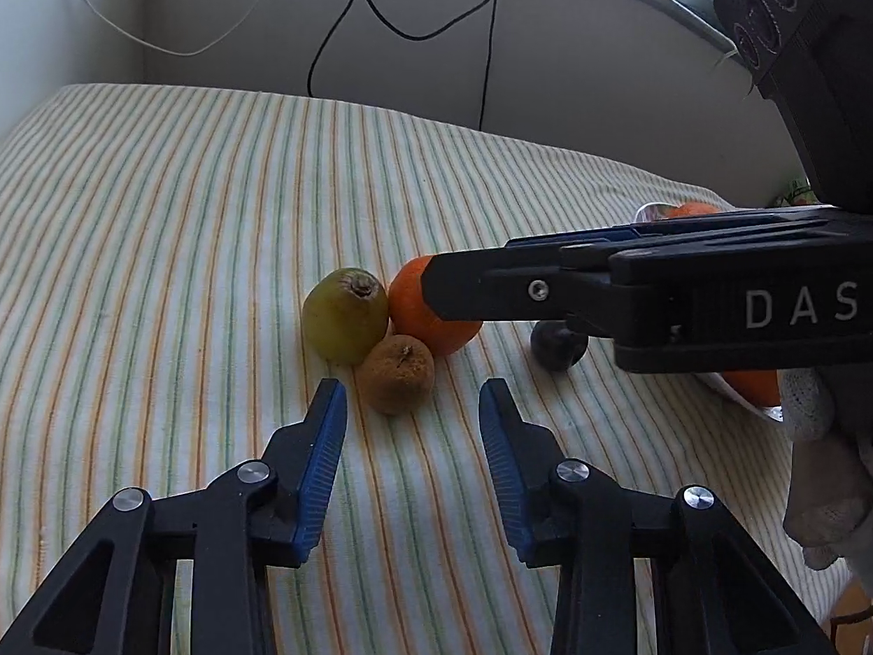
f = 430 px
Q1. What gripper opening do I need for the small round brown fruit at pixel 396,371 (centimeters)?
A1. 2.7 centimeters

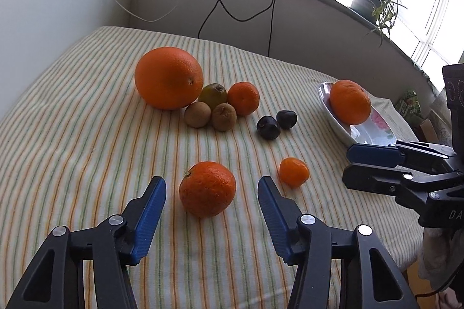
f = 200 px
Q2. What gripper opening do I need for the large orange at pixel 169,76 (centimeters)?
A2. 6.5 centimeters

